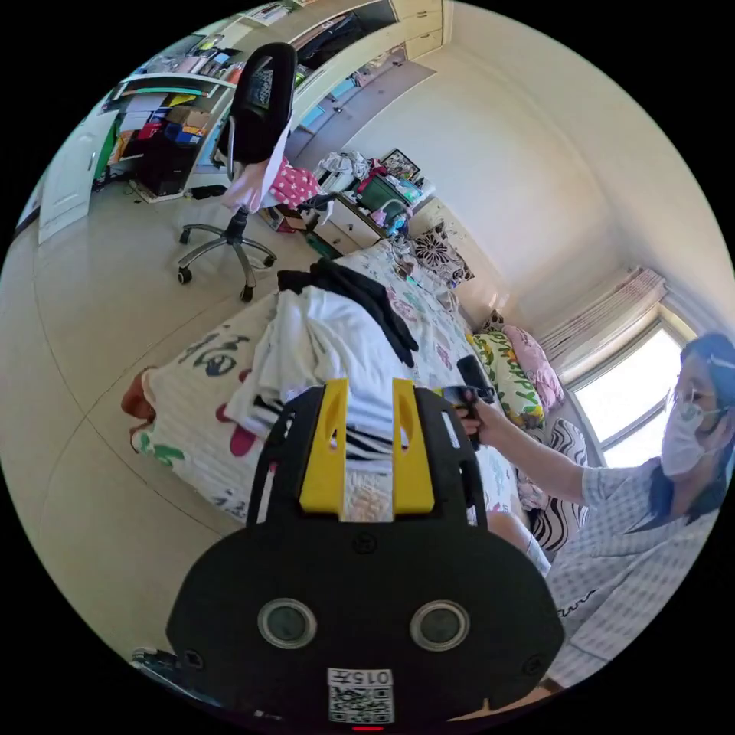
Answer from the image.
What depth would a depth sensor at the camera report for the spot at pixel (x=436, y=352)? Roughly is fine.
Approximately 83cm

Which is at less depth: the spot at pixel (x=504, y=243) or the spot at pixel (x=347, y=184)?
The spot at pixel (x=347, y=184)

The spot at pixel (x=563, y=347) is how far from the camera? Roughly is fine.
Approximately 157cm

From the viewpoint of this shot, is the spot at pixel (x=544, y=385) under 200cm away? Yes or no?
Yes

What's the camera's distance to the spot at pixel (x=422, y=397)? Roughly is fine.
Approximately 10cm

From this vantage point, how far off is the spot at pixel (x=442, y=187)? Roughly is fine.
Approximately 140cm

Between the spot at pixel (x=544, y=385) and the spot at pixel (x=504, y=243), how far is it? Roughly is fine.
Approximately 136cm

